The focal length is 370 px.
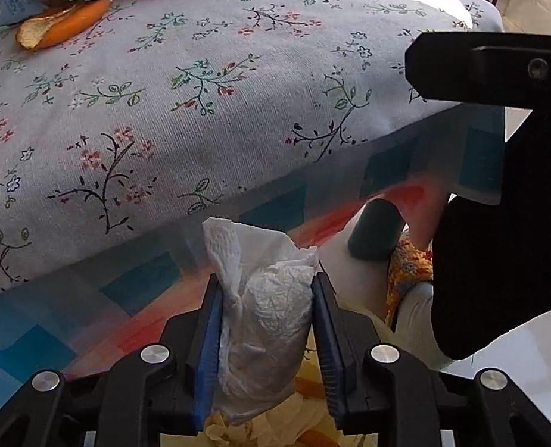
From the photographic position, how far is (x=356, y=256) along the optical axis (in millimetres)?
587

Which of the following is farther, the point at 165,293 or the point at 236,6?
the point at 165,293

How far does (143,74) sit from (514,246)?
320 millimetres

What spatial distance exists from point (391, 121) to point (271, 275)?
0.512ft

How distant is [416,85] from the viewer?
0.090 m

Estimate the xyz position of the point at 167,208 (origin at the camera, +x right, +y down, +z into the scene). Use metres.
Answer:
(-0.054, -0.007, 0.179)

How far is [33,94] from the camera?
182mm

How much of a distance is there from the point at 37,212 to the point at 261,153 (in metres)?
0.117

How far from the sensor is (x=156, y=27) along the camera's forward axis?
0.217m

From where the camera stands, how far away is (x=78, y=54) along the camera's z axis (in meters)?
0.203

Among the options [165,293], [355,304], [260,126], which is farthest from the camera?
[355,304]

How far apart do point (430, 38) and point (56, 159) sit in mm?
161

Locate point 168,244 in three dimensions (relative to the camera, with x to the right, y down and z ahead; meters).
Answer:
(-0.069, 0.014, 0.231)

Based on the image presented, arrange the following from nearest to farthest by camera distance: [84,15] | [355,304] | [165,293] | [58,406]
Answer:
[58,406] → [84,15] → [165,293] → [355,304]

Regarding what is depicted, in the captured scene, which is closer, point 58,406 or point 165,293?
point 58,406

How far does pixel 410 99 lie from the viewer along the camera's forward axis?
22.0 cm

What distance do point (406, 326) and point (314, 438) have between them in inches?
7.49

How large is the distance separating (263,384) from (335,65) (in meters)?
0.161

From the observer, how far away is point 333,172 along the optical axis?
0.269m

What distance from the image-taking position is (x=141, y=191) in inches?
6.61

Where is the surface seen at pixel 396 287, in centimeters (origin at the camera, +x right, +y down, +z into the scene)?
(16.9, 9.1, 49.3)

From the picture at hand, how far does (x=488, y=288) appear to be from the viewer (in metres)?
0.307

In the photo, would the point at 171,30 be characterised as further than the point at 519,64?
Yes
